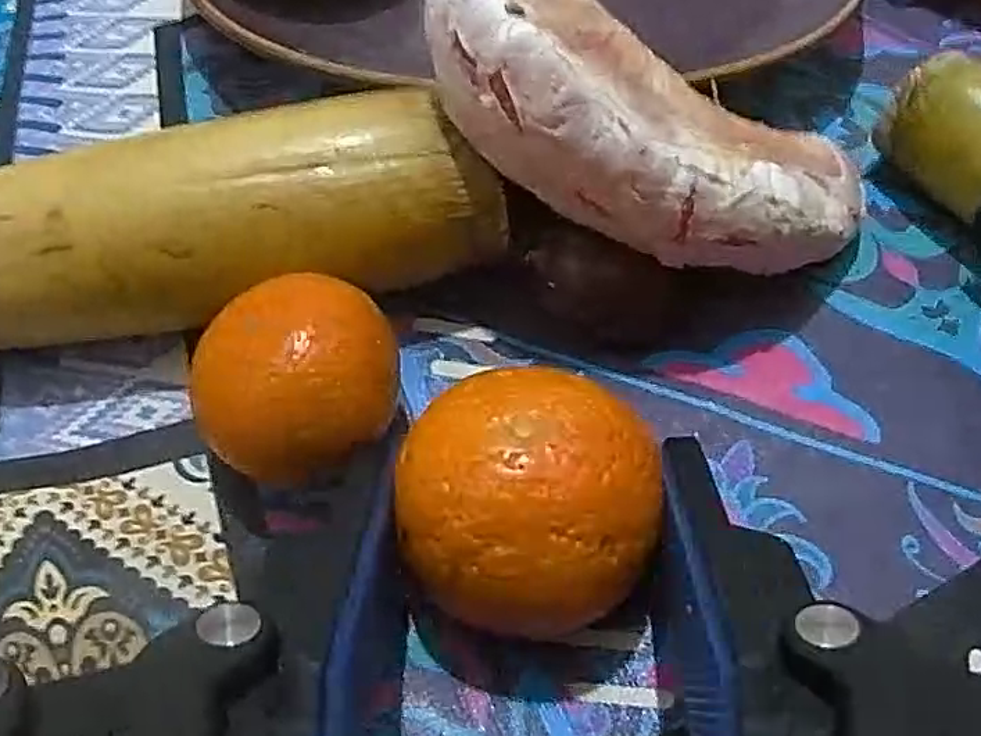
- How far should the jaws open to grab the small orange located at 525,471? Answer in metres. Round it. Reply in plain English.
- The small orange located at 525,471 has a width of 0.03 metres.
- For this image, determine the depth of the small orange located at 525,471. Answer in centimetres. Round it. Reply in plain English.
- The range from the camera to the small orange located at 525,471 is 10 centimetres.
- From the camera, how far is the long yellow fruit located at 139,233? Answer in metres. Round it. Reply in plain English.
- Relative to the camera, the long yellow fruit located at 139,233 sits at a depth of 0.13 metres.
